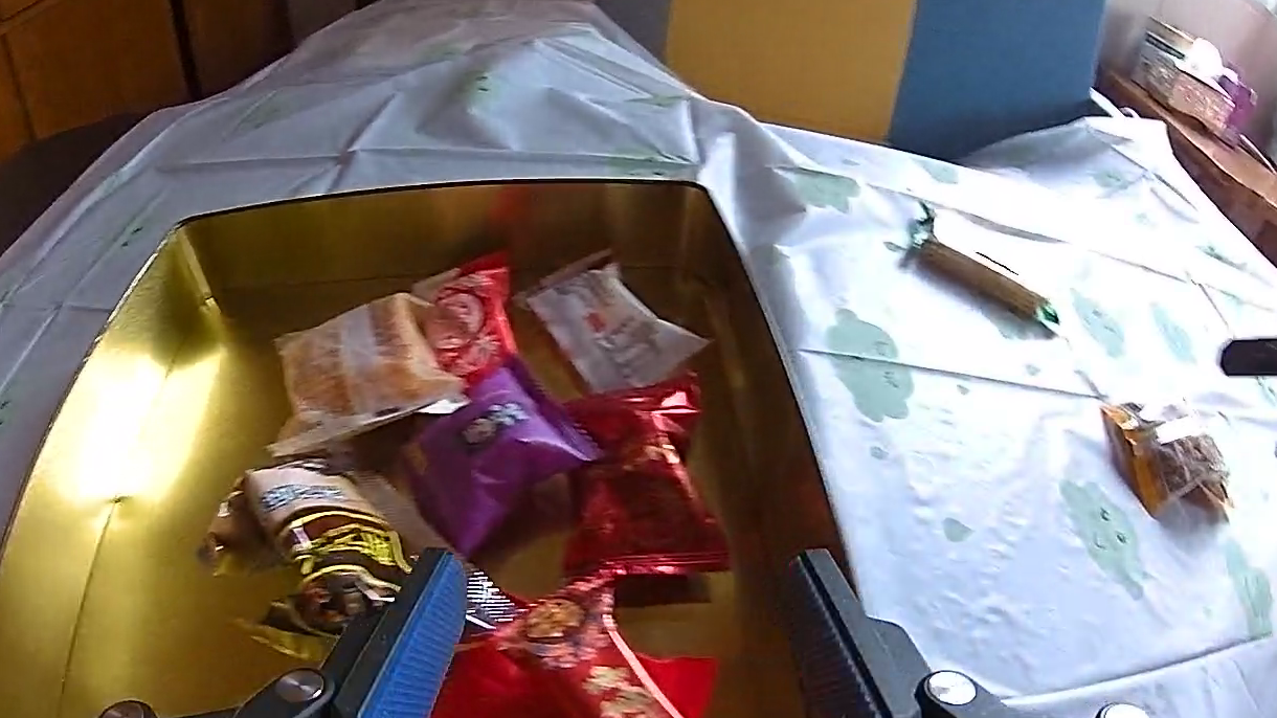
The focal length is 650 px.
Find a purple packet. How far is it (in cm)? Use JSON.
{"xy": [478, 461], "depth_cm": 20.3}
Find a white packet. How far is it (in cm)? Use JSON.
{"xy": [612, 338], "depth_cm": 25.8}
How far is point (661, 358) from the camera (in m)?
0.25
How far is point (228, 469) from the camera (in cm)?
22.9
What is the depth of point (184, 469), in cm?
22.7
